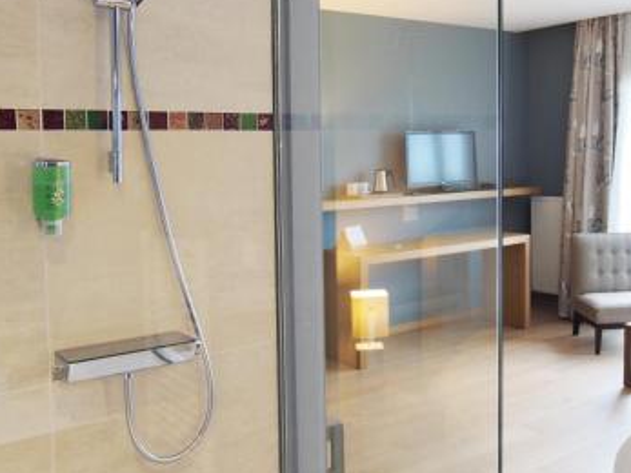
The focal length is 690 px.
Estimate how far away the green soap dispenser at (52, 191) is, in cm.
131.1
